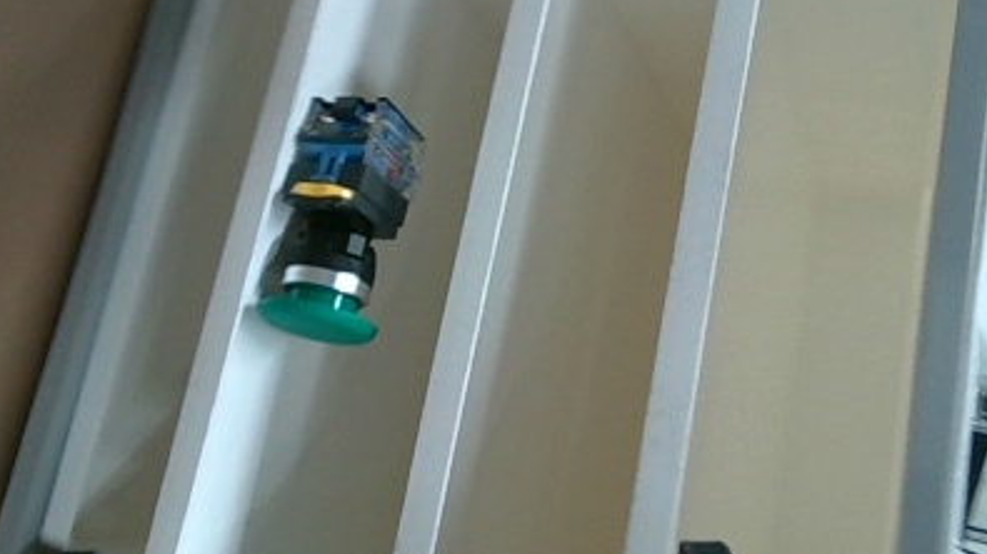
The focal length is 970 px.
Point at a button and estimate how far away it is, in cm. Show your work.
Position in the image: (336, 223)
Edges: (308, 337), (372, 101)
Size in the image = √((372 − 308)² + (337 − 101)²) = 245 px
True size ≈ 8.0 cm
Depth = focal length × true size / size in the image = 970 × 8.0 / 245 = 31.7 cm
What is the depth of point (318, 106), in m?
0.324
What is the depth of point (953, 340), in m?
0.233
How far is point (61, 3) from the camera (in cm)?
33.5
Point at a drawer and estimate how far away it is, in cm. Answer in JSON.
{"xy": [476, 368], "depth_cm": 29.5}
